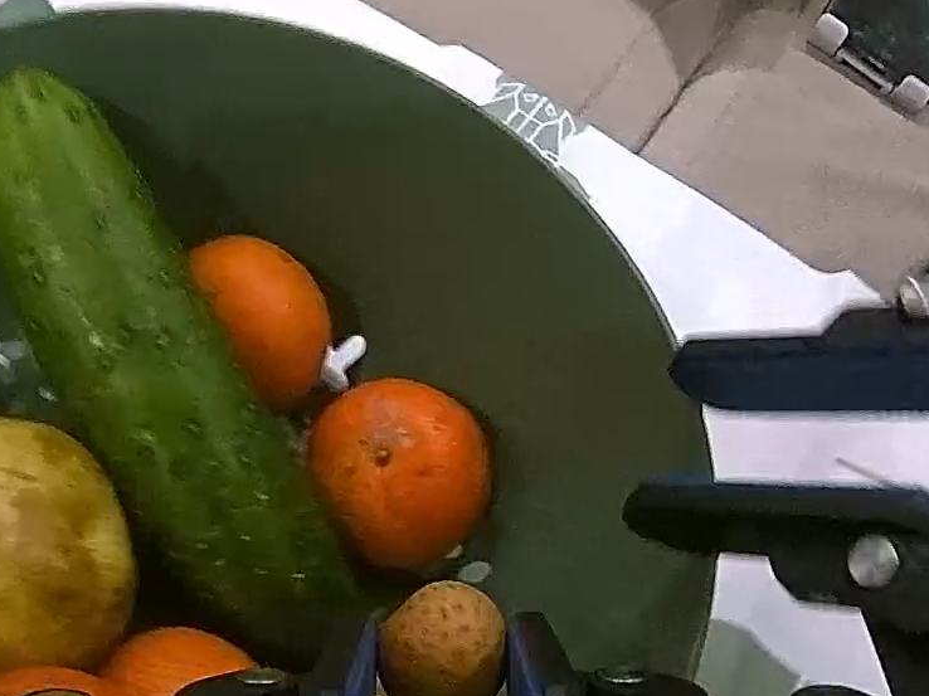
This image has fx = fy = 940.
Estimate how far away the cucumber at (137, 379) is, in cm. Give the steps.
Actual size ~ 3.4 cm
Edge pixels: (73, 416), (222, 331)
Size in pixels = sqrt((222 - 73)**2 + (416 - 331)**2) = 172 px
Distance = focal length * actual size / size in pixels = 940 * 3.4 / 172 = 18.6 cm
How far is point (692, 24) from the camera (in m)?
0.427
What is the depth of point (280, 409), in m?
0.214
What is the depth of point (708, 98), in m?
0.390
